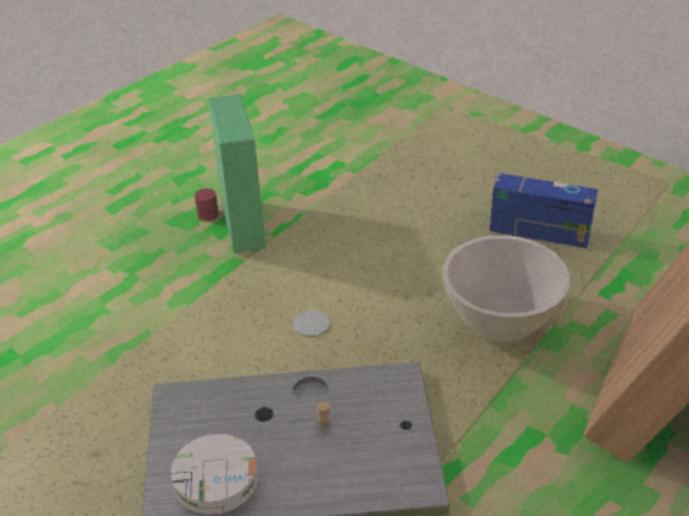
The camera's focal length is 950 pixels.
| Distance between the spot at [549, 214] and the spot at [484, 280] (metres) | 0.080 metres |
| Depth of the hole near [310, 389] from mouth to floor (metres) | 0.004 metres |
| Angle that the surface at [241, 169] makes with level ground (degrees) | 90° |
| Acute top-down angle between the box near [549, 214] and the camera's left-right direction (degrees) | 19° |
